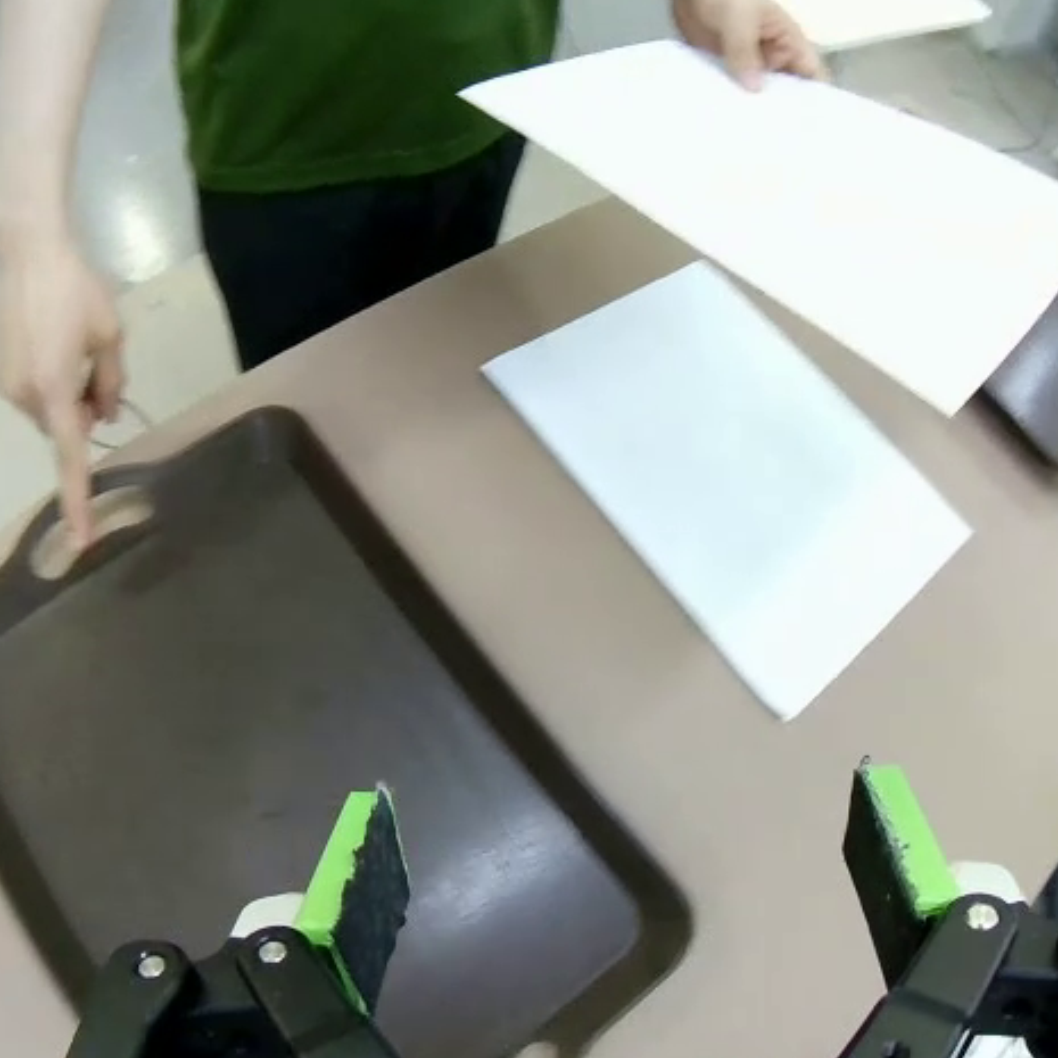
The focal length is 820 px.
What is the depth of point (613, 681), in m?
0.460
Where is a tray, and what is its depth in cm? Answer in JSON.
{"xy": [160, 720], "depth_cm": 39.5}
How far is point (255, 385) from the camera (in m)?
0.503
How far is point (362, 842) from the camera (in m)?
0.127
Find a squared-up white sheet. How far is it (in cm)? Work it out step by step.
Position in the image: (756, 492)
Edge pixels: (603, 310), (879, 631)
Size in pixels = √((879 - 603)² + (631 - 310)²) = 423 px
True size ≈ 29.4 cm
Distance from the camera = focal length × true size / size in pixels = 820 × 29.4 / 423 = 57.0 cm
